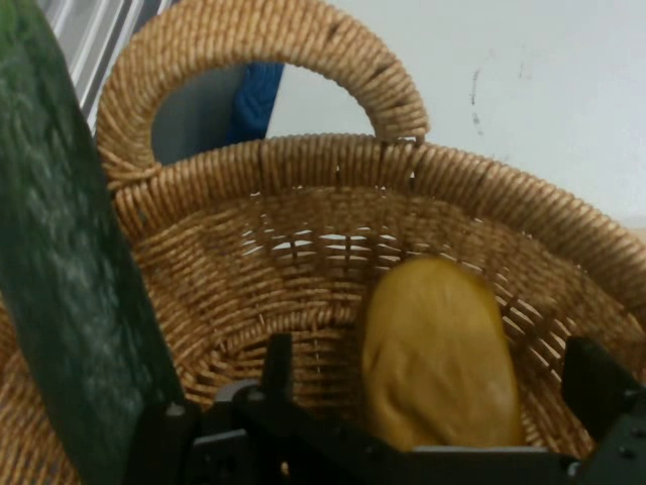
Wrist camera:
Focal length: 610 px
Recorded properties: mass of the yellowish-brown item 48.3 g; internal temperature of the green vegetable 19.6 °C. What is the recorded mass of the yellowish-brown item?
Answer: 48.3 g
closer one? pixel (617, 193) / the yellow potato-like vegetable located at (439, 354)
Answer: the yellow potato-like vegetable located at (439, 354)
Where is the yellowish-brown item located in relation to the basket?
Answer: Inside the basket
What's the z-distance of the cucumber located at (62, 303) from the camera?
Answer: approximately 16.6 centimetres
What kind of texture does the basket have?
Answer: A woven wicker texture
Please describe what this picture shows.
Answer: A wrist-mounted camera looks into a woven wicker basket with a looped handle, in which a yellowish-brown, potato-like item rests near the dark gripper, while a long dark green cucumber-like vegetable is seen at the left.
Taking depth into account, what's the distance between pixel (16, 426) and pixel (363, 241)?
Answer: approximately 14.3 centimetres
How far from the yellow potato-like vegetable located at (439, 354) is the cucumber located at (62, 303)?
Answer: approximately 10.8 centimetres
